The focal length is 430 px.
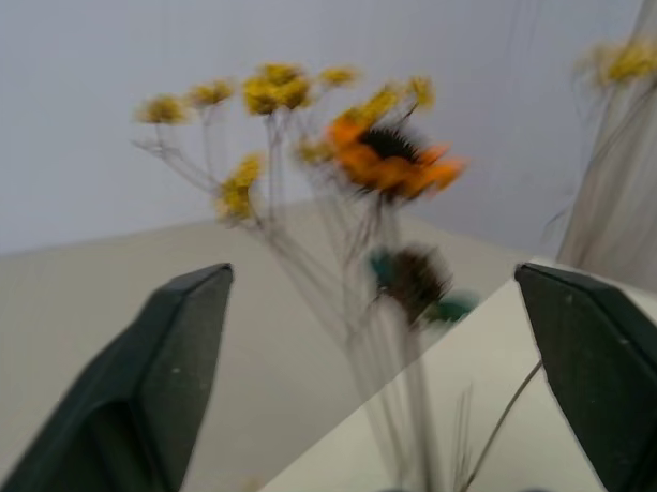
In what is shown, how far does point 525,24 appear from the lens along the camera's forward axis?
38.71 inches

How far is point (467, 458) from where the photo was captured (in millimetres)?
266

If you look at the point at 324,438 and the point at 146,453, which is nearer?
the point at 146,453

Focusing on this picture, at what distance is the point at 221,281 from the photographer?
9.8cm

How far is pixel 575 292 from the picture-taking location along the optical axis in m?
0.079

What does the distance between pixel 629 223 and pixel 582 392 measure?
1348mm

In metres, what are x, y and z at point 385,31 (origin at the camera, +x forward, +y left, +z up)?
(0.809, -0.109, 0.413)

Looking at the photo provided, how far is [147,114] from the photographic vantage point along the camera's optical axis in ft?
1.695

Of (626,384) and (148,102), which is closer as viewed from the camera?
(626,384)

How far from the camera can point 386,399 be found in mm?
314

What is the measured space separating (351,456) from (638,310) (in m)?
0.226

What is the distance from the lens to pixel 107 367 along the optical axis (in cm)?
6.3

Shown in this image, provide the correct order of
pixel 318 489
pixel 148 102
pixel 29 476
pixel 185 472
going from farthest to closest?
pixel 148 102 > pixel 318 489 > pixel 185 472 > pixel 29 476

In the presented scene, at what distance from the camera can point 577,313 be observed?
3.09 inches

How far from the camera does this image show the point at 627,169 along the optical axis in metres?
1.113

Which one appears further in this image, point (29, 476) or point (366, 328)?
point (366, 328)

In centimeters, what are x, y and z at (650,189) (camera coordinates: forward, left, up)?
(112.1, -87.0, 15.4)

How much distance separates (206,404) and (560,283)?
7.6cm

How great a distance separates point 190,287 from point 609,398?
0.251 feet

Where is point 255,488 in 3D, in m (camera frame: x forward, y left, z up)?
(0.229, 0.040, -0.133)

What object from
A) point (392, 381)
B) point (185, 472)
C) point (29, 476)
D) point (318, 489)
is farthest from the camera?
point (392, 381)

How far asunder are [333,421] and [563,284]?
0.236m

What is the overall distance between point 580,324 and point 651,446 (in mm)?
22
